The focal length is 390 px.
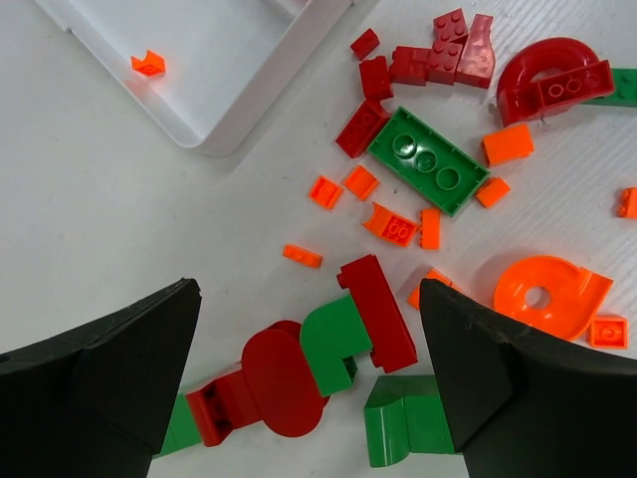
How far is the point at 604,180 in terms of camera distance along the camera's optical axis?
8.02 inches

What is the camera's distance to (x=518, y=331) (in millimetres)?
90

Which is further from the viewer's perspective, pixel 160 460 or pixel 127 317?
pixel 160 460

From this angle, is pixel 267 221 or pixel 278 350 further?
pixel 267 221

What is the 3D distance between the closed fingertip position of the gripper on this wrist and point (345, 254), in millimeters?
103

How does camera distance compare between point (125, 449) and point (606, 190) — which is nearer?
point (125, 449)

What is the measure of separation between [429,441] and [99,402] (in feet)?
0.571

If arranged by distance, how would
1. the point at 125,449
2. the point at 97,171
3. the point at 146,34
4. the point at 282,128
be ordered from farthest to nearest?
1. the point at 97,171
2. the point at 146,34
3. the point at 282,128
4. the point at 125,449

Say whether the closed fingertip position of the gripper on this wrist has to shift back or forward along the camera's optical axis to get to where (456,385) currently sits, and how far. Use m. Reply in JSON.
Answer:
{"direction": "back", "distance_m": 0.042}

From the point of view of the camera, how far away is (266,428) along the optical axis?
271 millimetres

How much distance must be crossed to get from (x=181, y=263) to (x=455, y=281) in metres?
0.192

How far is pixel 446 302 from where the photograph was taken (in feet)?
0.377

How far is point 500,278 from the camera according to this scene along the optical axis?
0.674 ft

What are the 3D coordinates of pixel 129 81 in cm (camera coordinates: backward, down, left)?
(-26.7, -11.3, 13.3)

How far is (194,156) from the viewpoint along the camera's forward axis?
28.1cm

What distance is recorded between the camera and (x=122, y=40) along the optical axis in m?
0.292

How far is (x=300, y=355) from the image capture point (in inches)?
8.64

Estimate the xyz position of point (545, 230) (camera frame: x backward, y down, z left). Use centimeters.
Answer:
(-21.3, -0.8, -12.4)

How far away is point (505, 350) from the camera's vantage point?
0.260 feet

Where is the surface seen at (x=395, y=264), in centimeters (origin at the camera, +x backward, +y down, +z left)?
(-24.0, 1.2, -4.6)

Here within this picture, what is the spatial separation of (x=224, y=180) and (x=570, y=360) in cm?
24.4

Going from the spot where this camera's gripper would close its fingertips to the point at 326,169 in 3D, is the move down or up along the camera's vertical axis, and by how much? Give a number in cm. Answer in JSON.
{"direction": "up", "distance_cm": 6.4}

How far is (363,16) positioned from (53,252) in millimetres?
307

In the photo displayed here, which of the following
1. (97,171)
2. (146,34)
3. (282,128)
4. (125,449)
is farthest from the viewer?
(97,171)

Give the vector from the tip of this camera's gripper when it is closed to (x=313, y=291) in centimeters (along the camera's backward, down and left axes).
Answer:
(-10.8, 1.5, 0.0)

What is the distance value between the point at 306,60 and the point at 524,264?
0.590 feet

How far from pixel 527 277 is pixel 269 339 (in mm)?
145
